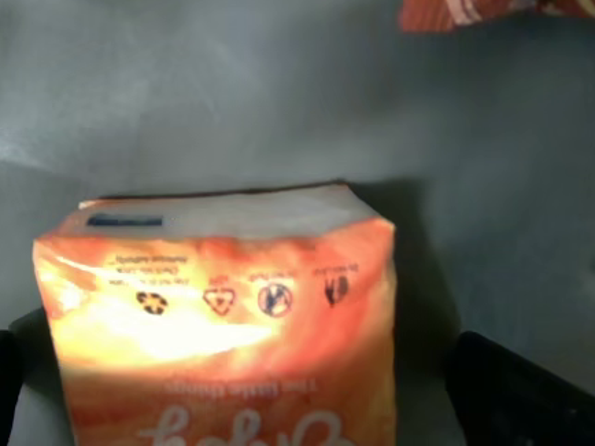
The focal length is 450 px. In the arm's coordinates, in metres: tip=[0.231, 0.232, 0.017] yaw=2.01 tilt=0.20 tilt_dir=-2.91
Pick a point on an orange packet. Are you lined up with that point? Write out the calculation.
Orange packet: pixel (217, 330)
Where the gripper would land: (227, 357)
Offset right in the image: about -0.002 m
Offset up in the image: about 0.021 m
Image right, in the arm's axes = (cos(yaw), sin(yaw)) = (cos(2.01), sin(2.01)) = (-0.425, 0.905)
Image up, in the arm's axes = (-sin(yaw), cos(yaw)) = (-0.905, -0.425)
Move = offset right * image right + offset up * image up = -0.002 * (-0.425, 0.905) + 0.021 * (-0.905, -0.425) = (-0.018, -0.011) m
Goal = tip + move = (0.231, 0.232) + (-0.018, -0.011) = (0.213, 0.221) m
Distance to move = sqrt((-0.018)^2 + (-0.011)^2) = 0.021 m
Lined up (within 0.02 m)? 0.021 >= 0.02, so no
